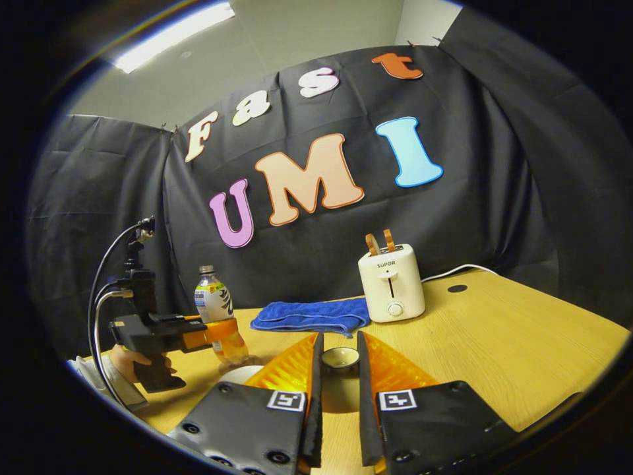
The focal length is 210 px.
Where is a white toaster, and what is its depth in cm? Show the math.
Pixel: (388, 268)
Endpoints: (363, 285), (419, 273)
Span in pixels = √((419 − 363)² + (285 − 273)²) = 57 px
Physical span ≈ 12.1 cm
Depth = focal length × physical span ÷ span in pixels = 210 × 12.1 ÷ 57 = 44.6 cm
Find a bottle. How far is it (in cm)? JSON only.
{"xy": [212, 297], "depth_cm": 28.0}
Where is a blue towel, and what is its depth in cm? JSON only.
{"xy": [341, 315], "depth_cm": 47.3}
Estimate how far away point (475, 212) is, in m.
0.558
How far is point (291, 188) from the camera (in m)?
0.787
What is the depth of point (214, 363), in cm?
33.1
